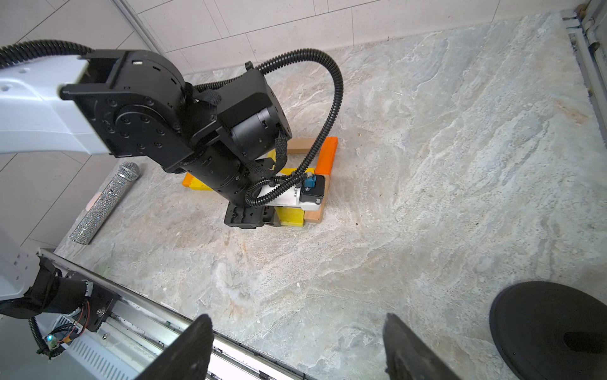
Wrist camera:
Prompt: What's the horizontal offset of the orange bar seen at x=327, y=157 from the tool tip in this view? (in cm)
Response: Right 6.3 centimeters

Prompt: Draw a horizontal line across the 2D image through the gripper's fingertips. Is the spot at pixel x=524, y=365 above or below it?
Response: Below

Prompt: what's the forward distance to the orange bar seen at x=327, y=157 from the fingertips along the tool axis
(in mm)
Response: 353 millimeters

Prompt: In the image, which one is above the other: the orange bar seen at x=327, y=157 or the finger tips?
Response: The orange bar seen at x=327, y=157

